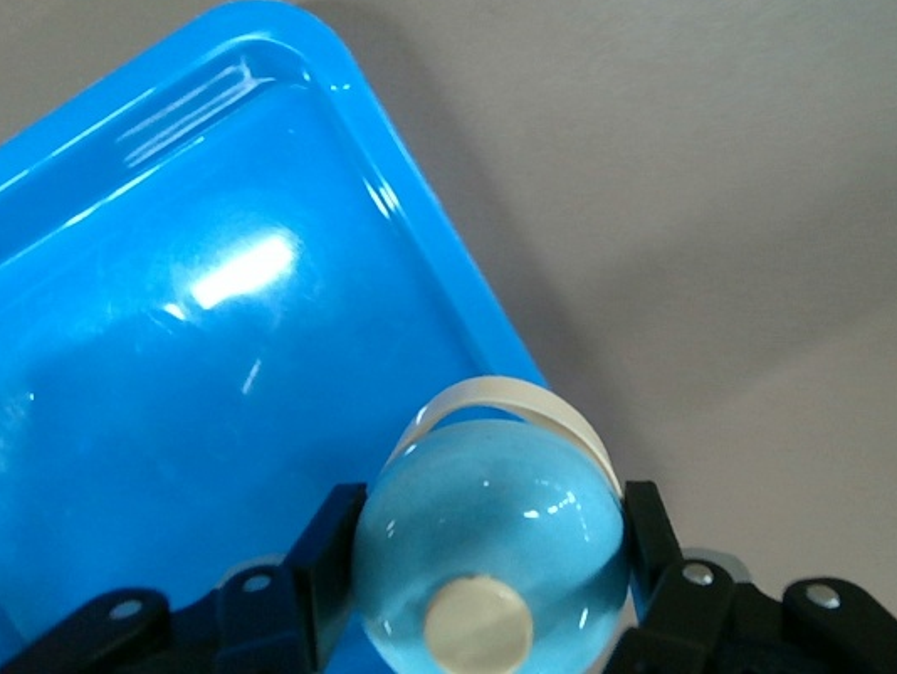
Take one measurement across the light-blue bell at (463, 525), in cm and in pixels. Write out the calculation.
Physical size: about 5.2 cm
Edges: (358, 525), (624, 525)
Size in pixels = 624 - 358 = 266 px
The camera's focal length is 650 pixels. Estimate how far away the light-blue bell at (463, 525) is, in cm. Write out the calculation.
Distance = focal length * physical size / size in pixels = 650 * 5.2 / 266 = 12.7 cm
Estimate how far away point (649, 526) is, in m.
0.131
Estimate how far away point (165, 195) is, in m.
0.254
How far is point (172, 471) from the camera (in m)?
0.273
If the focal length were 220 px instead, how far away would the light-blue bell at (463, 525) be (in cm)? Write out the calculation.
Distance = focal length * physical size / size in pixels = 220 * 5.2 / 266 = 4.3 cm
